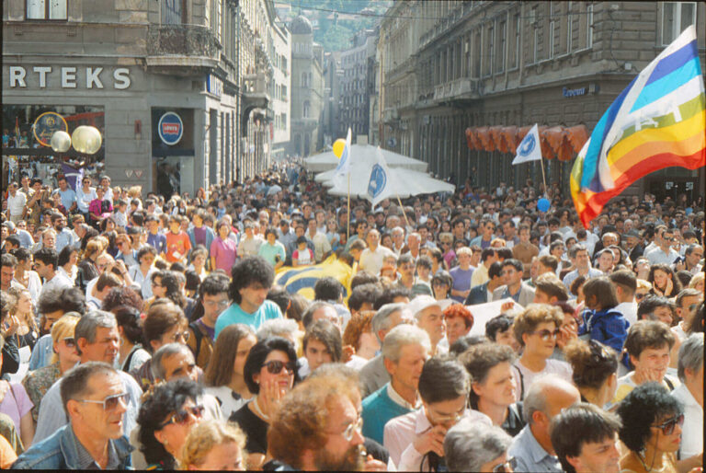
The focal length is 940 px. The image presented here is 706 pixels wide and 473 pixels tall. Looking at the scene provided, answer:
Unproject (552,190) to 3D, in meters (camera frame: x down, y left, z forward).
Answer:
(-1.46, -6.42, 30.20)

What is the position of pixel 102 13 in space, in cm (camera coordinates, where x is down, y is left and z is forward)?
(-591, 664, 2497)

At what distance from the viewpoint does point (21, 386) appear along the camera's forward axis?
5.70 m

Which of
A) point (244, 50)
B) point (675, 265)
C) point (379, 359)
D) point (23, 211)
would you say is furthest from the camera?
point (244, 50)

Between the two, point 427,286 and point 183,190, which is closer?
point 427,286

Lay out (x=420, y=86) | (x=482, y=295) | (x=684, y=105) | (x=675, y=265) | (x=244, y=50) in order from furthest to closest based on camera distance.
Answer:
(x=420, y=86) > (x=244, y=50) > (x=675, y=265) > (x=482, y=295) > (x=684, y=105)

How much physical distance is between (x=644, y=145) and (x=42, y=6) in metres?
20.6

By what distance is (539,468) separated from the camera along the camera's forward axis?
15.5 feet

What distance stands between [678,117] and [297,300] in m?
3.55

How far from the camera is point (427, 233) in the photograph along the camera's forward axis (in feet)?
46.7

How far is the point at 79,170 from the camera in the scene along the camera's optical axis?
2511cm

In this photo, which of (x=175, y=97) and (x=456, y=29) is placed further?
(x=456, y=29)

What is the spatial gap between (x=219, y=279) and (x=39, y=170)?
18.9 meters

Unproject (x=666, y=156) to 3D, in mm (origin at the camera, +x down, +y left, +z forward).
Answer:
(-690, -2725, 8172)

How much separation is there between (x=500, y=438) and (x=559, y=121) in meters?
29.0

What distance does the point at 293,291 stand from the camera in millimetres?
10227

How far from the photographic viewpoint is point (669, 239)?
12.4 metres

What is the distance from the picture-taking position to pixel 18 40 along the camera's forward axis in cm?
2488

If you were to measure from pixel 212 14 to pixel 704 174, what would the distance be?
51.3ft

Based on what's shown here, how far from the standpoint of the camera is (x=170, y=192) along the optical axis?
27594 millimetres

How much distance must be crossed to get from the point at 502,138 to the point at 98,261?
28.6 m

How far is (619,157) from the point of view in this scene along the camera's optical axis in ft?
28.0

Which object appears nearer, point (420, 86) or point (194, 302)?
point (194, 302)
